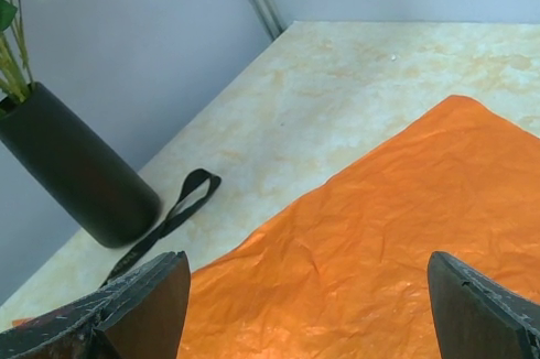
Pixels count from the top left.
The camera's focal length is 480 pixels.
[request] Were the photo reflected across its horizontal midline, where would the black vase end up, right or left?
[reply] left
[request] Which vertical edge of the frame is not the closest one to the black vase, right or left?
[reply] right
